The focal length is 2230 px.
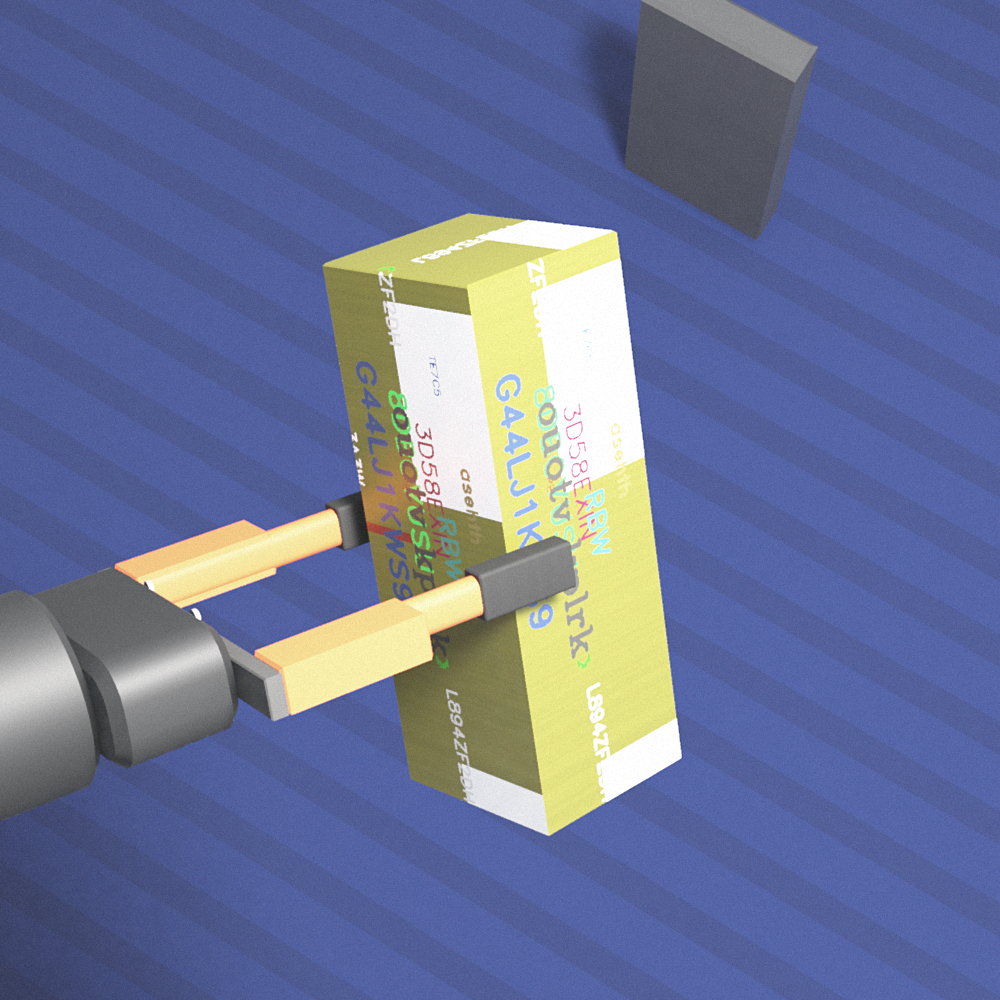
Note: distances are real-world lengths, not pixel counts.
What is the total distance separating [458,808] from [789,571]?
1.022ft

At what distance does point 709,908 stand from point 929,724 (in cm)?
21.7

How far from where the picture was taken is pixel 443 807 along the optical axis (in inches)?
65.00

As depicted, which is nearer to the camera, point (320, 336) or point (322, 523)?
point (322, 523)

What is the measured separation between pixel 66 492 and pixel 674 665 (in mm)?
489

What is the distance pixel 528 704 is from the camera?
724 mm

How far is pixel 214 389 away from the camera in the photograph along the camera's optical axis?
175.5 cm

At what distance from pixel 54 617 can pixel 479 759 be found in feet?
0.52

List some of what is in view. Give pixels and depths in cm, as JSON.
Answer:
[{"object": "box", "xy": [496, 469], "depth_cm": 69.6}]

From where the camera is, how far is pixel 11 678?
638 millimetres

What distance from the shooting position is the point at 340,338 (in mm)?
733

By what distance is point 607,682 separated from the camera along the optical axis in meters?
0.75

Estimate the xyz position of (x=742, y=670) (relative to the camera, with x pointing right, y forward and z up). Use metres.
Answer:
(0.183, 1.682, -0.129)

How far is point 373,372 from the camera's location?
0.73 meters

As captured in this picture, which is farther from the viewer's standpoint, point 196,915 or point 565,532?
point 196,915

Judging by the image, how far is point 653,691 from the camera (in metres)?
0.76

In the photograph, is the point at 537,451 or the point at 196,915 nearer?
the point at 537,451

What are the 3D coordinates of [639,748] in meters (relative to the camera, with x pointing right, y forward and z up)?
(0.048, 0.764, -0.085)
